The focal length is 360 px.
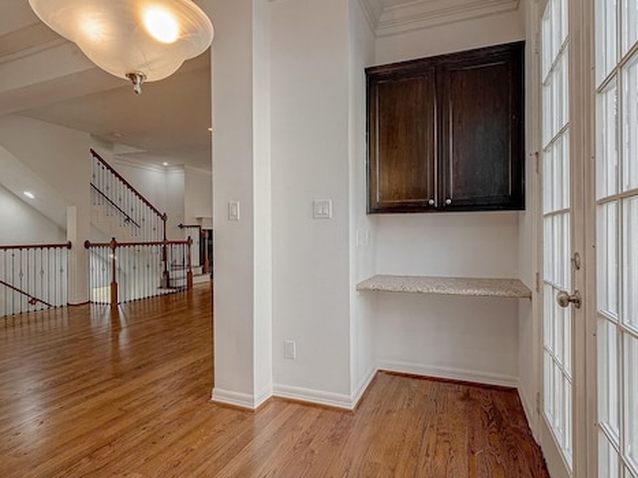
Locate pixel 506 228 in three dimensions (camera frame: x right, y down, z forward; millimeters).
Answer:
(1374, -77, 2553)

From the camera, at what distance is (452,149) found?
236 cm

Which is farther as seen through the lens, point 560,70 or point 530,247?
point 530,247

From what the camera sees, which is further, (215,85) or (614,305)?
(215,85)

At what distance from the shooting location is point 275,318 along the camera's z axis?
2.50 m

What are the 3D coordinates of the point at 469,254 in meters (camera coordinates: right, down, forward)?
(1.14, 0.12, 2.65)

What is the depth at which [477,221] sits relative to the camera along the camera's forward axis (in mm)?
2617

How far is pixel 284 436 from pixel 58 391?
1822mm

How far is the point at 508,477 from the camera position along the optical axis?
1638 mm

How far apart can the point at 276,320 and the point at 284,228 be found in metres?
0.63

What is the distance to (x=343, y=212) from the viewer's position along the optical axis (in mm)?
2285

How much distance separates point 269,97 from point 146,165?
7.84m

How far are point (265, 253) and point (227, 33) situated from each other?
1465mm

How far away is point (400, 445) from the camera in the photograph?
1.92 meters

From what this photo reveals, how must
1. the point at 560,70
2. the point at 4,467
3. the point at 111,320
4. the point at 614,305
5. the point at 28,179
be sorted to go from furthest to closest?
the point at 28,179 → the point at 111,320 → the point at 4,467 → the point at 560,70 → the point at 614,305

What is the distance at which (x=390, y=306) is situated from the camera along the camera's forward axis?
2.88 m

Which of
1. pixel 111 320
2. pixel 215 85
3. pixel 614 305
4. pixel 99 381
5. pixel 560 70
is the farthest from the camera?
pixel 111 320

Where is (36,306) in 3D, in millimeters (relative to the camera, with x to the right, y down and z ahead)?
(-5016, 1199, 6716)

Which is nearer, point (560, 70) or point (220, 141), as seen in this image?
point (560, 70)

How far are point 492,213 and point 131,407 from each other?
2.81 metres

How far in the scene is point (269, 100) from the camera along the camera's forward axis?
8.07 feet

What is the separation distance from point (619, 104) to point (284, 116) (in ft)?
6.17

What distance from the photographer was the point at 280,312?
2.49m
